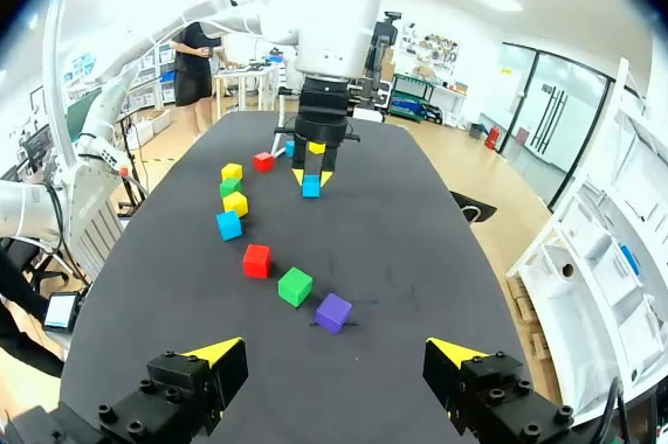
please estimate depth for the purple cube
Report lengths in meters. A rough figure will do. 0.26 m
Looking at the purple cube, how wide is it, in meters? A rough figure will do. 0.03 m
